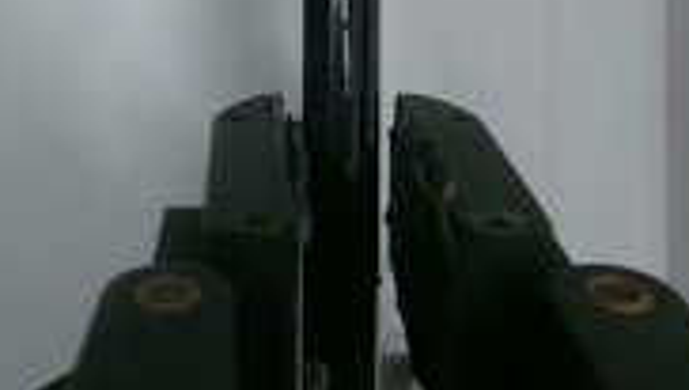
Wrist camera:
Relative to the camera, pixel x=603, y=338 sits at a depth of 7 centimeters.
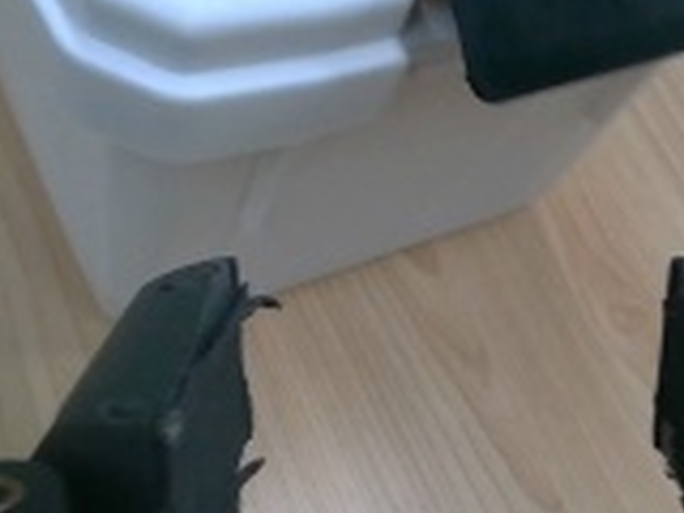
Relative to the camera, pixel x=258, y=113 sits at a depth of 16 centimeters.
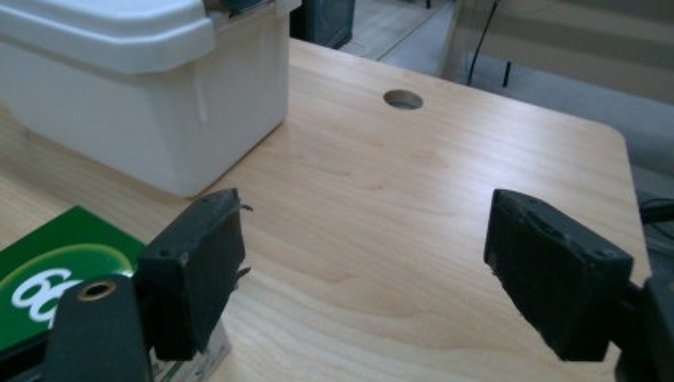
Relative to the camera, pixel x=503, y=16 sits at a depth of 128 centimeters.
